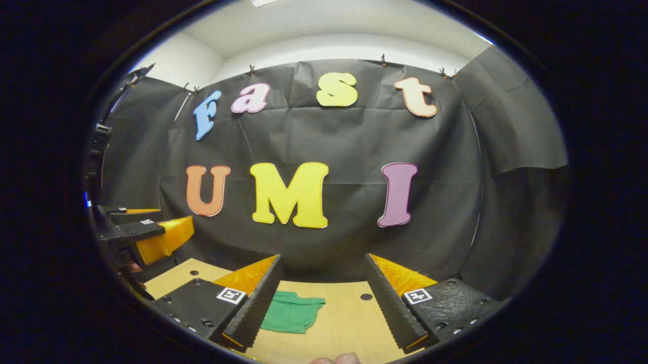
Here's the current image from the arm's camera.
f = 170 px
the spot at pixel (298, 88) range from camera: 70 centimetres
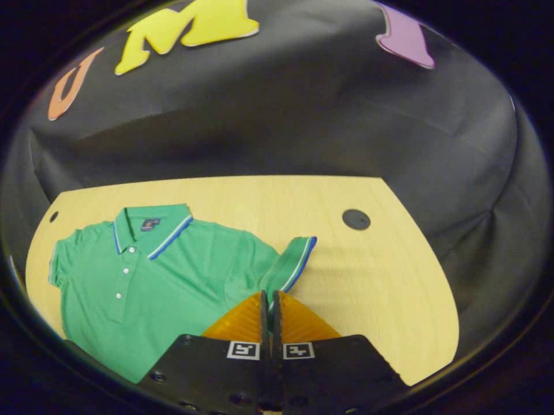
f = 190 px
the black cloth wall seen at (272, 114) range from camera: 32 centimetres
